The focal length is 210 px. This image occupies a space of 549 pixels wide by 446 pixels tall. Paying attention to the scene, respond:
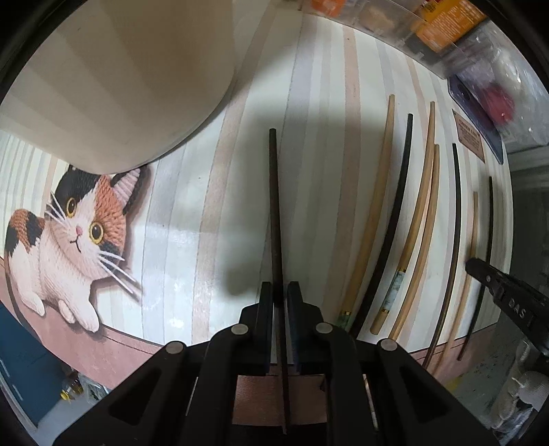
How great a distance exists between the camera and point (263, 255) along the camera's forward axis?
11.9 centimetres

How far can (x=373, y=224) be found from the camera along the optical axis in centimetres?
12.8

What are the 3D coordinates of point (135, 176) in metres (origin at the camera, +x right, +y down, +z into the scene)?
(-0.087, -0.035, 0.108)

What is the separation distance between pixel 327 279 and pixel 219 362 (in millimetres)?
86

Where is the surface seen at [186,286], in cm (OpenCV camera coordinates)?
(-5.1, 3.2, 11.3)

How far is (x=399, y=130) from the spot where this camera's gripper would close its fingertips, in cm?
15.1

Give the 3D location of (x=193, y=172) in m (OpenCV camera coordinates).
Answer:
(-0.047, -0.035, 0.112)

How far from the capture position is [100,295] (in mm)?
105

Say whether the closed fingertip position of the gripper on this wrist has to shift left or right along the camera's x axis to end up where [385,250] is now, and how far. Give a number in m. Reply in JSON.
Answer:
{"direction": "right", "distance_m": 0.075}

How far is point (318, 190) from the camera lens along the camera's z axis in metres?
0.123

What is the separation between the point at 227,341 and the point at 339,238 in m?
0.089

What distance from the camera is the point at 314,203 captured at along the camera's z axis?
0.402ft

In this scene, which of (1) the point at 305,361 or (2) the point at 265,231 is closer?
(1) the point at 305,361

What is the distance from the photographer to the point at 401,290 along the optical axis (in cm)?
13.1

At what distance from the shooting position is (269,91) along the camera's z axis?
117 millimetres

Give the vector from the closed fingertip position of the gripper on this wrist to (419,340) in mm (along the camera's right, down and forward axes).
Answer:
(130, 62, 7)

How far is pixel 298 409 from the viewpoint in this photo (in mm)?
124

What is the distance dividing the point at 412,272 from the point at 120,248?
0.663 feet

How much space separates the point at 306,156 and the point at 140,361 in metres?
0.182

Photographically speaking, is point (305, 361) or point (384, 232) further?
point (384, 232)

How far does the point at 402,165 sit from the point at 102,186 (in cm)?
21.3

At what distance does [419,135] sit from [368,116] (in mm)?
56

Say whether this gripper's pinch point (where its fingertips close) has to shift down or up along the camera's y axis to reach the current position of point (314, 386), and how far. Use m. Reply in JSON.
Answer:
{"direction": "down", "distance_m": 0.080}

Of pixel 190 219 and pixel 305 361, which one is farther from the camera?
pixel 190 219

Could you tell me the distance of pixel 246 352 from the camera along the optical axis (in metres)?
0.067
